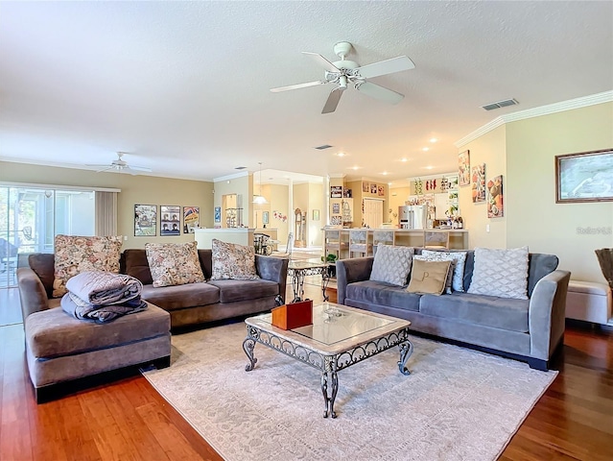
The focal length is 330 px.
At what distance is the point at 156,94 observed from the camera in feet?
12.2

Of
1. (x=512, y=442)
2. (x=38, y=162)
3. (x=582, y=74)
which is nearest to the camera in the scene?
(x=512, y=442)

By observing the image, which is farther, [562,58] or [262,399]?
[562,58]

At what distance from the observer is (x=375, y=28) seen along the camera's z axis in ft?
8.24

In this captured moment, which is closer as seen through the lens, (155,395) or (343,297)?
(155,395)

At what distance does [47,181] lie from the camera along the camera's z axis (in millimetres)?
7686

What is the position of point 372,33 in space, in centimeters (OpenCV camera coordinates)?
(51, -153, 257)

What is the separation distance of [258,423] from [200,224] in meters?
9.10

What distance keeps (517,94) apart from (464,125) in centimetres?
114

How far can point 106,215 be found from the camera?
854 cm

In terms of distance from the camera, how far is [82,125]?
4.82 metres

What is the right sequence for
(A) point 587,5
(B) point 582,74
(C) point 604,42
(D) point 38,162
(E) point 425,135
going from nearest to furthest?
(A) point 587,5
(C) point 604,42
(B) point 582,74
(E) point 425,135
(D) point 38,162

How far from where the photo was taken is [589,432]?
193cm

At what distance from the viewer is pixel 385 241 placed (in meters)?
6.61

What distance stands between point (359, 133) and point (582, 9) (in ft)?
10.5

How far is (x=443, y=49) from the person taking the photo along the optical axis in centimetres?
282

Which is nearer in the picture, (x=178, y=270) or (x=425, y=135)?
(x=178, y=270)

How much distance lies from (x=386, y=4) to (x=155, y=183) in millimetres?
8698

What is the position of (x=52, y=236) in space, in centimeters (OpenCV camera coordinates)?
(-593, 14, 774)

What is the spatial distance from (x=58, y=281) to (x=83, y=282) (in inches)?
39.8

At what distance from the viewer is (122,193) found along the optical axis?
8.88 meters

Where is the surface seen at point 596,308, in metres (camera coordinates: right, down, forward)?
(3.34, 0.90, 3.84)

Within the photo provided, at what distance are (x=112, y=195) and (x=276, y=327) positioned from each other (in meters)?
7.89
